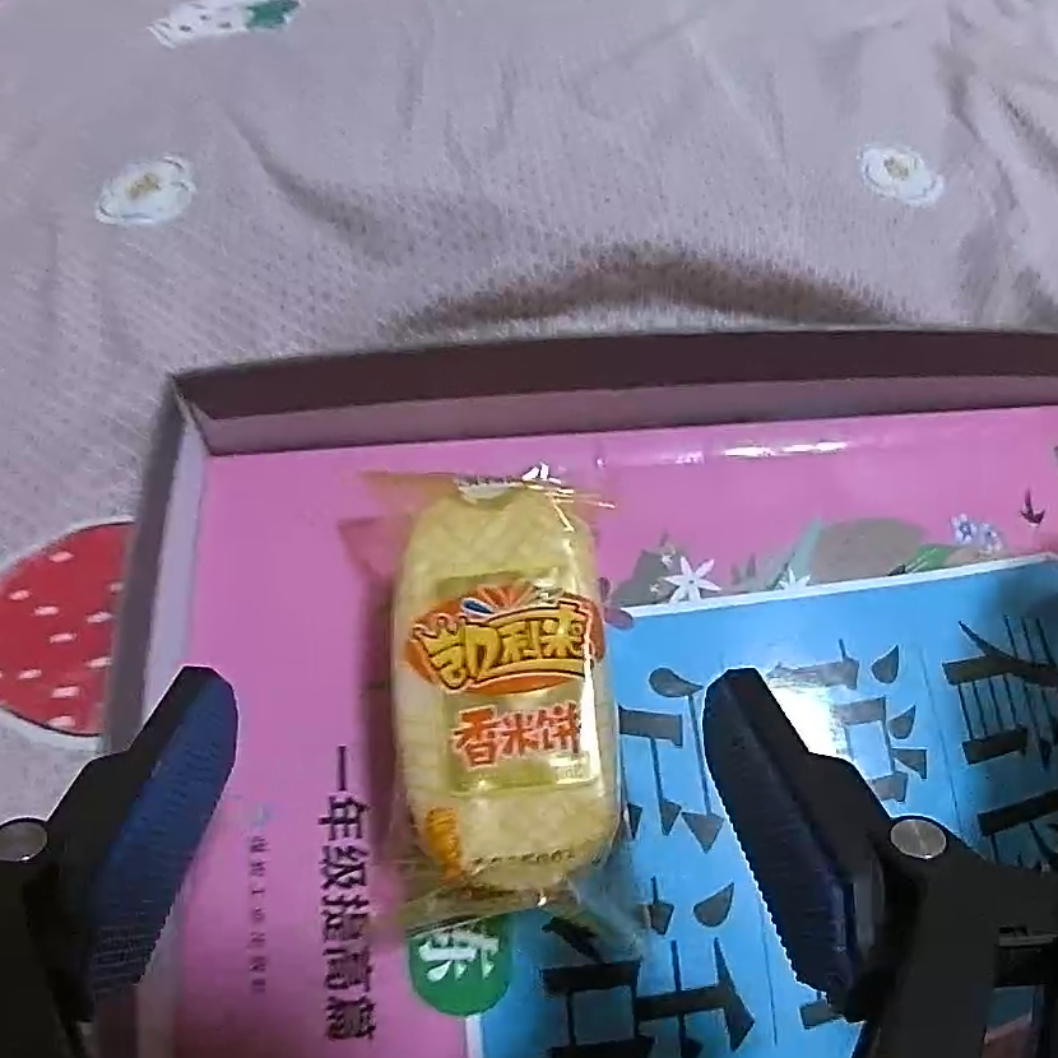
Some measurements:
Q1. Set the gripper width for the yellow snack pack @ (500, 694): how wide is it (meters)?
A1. ~0.039 m

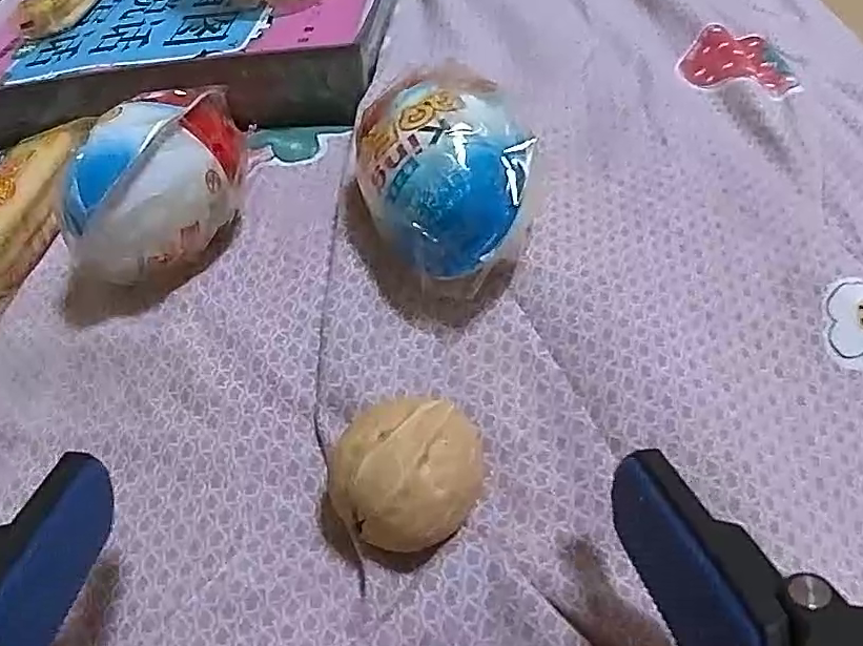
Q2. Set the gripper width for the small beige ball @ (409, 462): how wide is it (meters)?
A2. ~0.033 m

